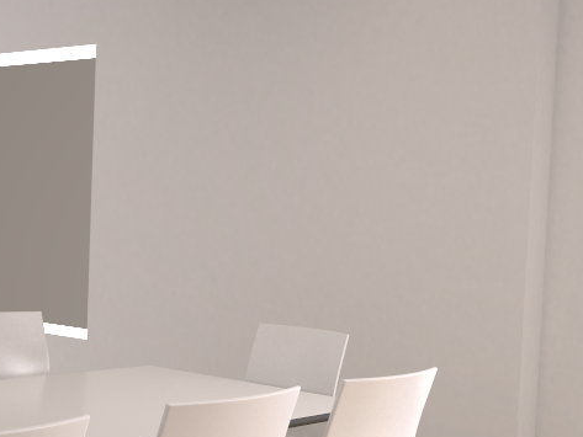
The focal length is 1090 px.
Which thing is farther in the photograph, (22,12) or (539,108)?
(22,12)

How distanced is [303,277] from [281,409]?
3210 millimetres

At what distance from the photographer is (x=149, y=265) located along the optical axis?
6851 millimetres

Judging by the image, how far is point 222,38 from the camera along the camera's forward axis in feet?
21.3

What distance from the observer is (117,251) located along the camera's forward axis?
7.05 m

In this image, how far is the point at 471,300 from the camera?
532 centimetres

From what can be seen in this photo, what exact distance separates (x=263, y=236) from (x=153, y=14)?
1.66m

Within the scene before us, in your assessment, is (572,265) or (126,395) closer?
(126,395)

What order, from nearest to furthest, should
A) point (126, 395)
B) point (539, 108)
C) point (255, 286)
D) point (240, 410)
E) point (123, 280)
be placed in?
point (240, 410) < point (126, 395) < point (539, 108) < point (255, 286) < point (123, 280)

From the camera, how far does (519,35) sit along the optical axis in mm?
5201

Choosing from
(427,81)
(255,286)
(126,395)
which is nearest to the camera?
(126,395)

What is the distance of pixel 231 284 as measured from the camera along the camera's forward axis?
252 inches

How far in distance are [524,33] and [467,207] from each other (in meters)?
0.87

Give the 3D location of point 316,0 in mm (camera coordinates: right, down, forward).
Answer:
(137, -1183, 6028)

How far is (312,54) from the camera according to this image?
19.8 ft

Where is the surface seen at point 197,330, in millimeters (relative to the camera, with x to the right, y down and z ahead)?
(-561, 674, 6559)

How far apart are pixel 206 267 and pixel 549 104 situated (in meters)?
2.33

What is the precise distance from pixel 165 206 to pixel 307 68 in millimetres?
1344

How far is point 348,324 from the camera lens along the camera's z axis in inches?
229

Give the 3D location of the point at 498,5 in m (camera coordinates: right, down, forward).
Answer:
(1.00, -1.02, 5.28)

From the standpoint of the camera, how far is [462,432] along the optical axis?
5.33 meters

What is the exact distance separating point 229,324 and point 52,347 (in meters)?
1.69
